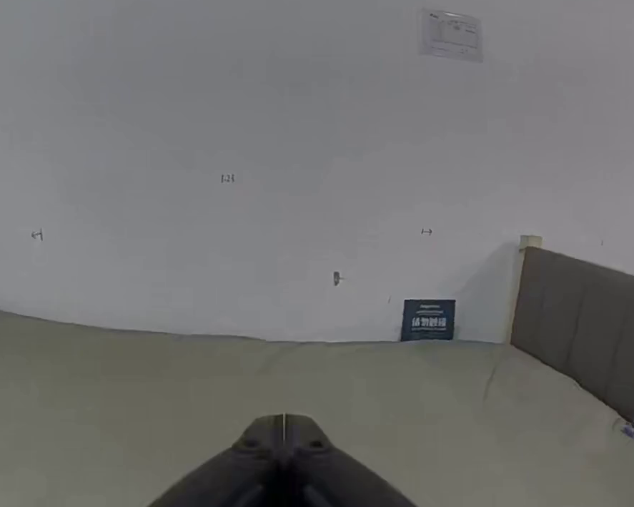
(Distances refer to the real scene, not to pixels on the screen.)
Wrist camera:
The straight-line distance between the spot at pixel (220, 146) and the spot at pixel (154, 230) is 0.318 meters.
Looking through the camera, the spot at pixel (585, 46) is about 1.173 meters away.
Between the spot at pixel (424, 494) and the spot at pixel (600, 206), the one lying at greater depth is the spot at pixel (600, 206).
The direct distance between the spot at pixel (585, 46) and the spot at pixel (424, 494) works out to 1.535 meters.
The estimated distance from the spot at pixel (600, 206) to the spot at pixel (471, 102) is 0.643 meters.
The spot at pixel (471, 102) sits 1.173 meters from the camera.
